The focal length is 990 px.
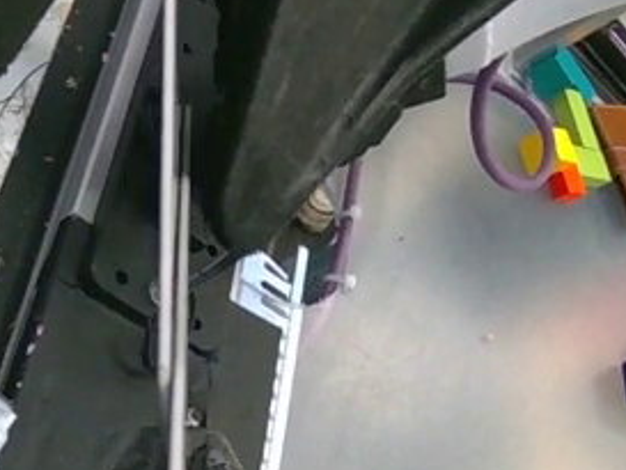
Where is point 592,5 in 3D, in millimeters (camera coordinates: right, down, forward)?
(97, -80, 372)

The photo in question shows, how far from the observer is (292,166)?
0.11 meters

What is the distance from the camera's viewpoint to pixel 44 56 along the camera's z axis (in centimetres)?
43.3

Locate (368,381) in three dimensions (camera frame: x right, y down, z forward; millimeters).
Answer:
(26, 75, 500)

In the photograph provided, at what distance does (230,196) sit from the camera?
3.99 inches

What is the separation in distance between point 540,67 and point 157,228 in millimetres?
446

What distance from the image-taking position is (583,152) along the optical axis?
76.3 centimetres

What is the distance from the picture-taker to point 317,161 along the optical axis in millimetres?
111

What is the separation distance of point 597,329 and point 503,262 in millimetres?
106

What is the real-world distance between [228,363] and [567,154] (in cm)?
38.1

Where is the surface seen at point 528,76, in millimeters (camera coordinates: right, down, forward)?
(157, -116, 775)

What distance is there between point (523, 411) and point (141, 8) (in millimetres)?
318

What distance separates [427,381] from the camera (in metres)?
0.54

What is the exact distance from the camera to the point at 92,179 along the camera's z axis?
1.378 ft

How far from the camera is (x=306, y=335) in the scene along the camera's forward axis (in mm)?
481

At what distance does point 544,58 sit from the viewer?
790mm

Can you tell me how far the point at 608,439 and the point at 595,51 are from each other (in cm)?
35.0
